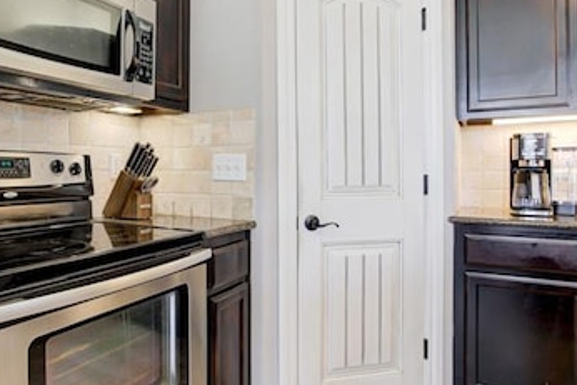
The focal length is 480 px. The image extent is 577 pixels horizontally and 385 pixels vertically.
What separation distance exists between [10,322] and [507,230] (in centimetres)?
213

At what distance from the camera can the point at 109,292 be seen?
1.21m

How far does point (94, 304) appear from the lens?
46.2 inches

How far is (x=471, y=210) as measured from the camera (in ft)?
8.82

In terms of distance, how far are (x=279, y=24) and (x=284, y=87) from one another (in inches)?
10.9

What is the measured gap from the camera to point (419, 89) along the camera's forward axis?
2.33m

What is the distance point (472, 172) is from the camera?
9.85 feet

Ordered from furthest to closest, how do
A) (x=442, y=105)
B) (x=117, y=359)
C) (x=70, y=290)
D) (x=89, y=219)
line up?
(x=442, y=105) > (x=89, y=219) > (x=117, y=359) > (x=70, y=290)

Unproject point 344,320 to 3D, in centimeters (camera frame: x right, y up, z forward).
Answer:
(24, -58, 225)

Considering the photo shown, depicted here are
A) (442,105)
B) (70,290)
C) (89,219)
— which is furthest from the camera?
(442,105)

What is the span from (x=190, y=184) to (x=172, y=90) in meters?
0.45

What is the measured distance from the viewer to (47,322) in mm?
1045

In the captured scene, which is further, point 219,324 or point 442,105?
point 442,105

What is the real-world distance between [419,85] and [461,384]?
4.75ft

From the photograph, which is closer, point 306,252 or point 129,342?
point 129,342

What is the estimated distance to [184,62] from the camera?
7.00 ft

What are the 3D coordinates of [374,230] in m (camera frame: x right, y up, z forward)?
(0.38, -0.17, 2.28)

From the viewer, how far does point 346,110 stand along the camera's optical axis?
221 cm

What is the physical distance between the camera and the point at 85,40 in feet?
4.88

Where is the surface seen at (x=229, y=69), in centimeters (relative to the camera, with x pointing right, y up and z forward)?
(-28, 56, 211)

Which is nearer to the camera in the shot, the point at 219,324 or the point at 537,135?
the point at 219,324

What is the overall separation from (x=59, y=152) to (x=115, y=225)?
0.38m

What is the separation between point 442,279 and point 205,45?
5.16ft
